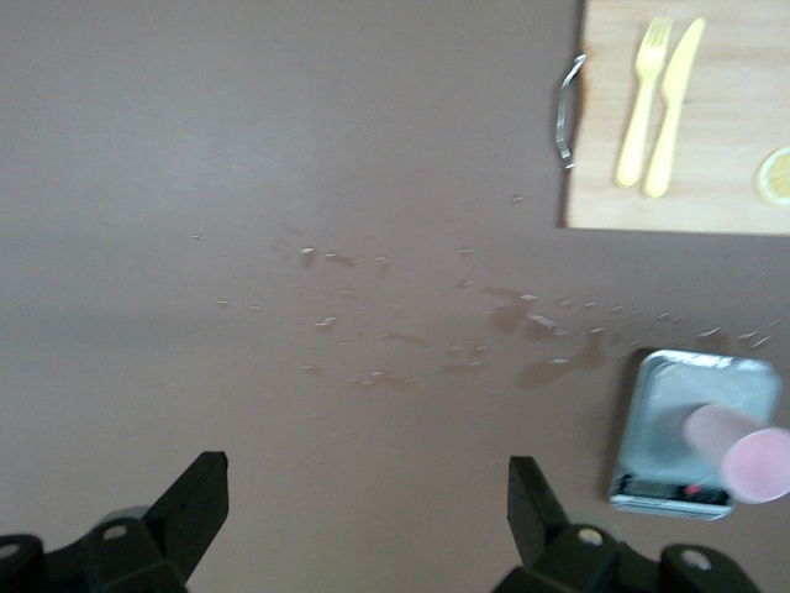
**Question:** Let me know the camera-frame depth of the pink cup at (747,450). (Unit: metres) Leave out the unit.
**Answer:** 0.444

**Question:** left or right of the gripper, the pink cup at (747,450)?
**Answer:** right

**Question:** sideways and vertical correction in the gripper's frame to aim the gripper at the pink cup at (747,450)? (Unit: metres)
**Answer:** right: 0.336 / down: 0.101

